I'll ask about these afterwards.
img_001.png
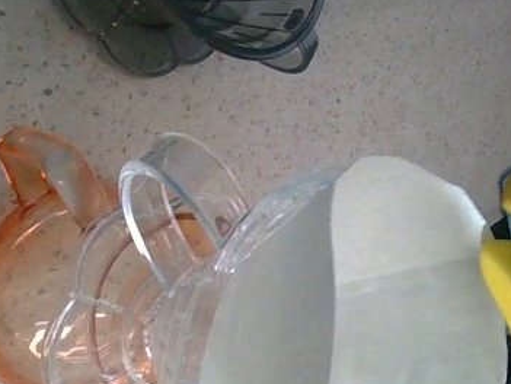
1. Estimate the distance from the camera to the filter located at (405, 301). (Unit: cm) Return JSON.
{"result_cm": 16.4}
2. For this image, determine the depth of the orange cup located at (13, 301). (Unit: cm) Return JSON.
{"result_cm": 24.3}
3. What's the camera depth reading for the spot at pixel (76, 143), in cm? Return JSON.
{"result_cm": 27.0}
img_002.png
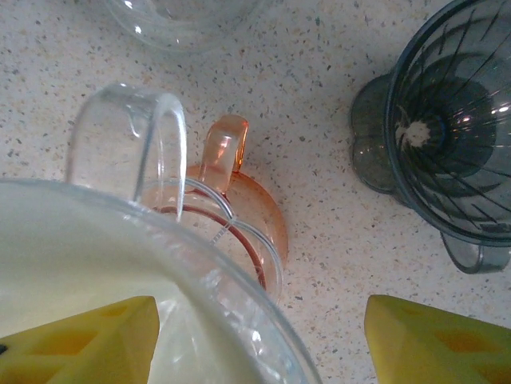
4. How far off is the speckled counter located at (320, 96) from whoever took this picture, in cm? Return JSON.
{"result_cm": 20.4}
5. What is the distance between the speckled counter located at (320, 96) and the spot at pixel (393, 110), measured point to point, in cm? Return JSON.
{"result_cm": 8.6}
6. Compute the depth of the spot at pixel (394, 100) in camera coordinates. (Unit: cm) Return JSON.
{"result_cm": 12.5}
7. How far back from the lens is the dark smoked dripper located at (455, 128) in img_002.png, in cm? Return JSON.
{"result_cm": 19.0}
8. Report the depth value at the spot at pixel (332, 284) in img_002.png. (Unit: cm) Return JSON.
{"result_cm": 21.9}
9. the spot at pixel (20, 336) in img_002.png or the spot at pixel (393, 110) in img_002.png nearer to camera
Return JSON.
{"result": "spot at pixel (20, 336) in img_002.png"}
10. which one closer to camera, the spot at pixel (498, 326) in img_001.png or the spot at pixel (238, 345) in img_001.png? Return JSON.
{"result": "spot at pixel (238, 345) in img_001.png"}
